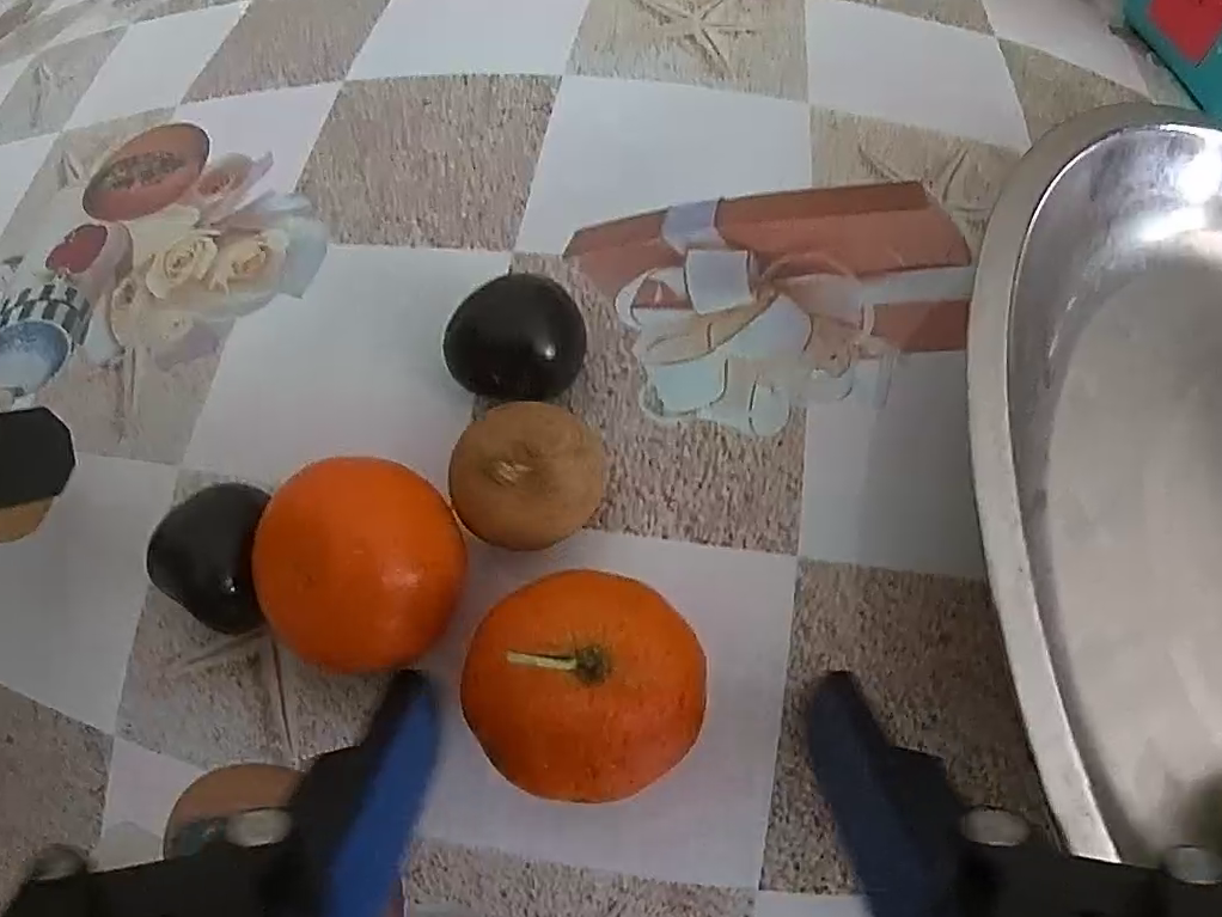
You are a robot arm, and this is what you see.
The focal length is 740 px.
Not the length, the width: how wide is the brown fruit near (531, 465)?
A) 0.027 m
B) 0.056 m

A) 0.027 m

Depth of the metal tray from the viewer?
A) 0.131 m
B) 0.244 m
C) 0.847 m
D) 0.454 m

A) 0.131 m

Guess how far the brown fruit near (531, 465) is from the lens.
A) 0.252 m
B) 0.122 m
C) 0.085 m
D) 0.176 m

B) 0.122 m

